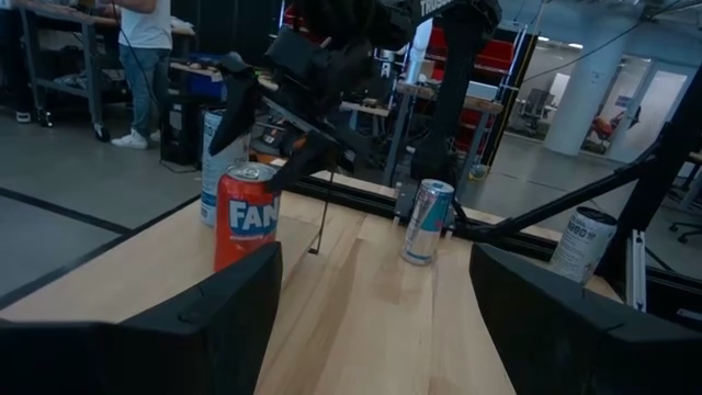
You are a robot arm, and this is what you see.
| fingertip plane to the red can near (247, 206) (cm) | 23.2 |
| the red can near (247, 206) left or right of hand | left |
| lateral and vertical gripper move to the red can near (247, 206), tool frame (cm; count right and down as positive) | -11.6, 7.0 |
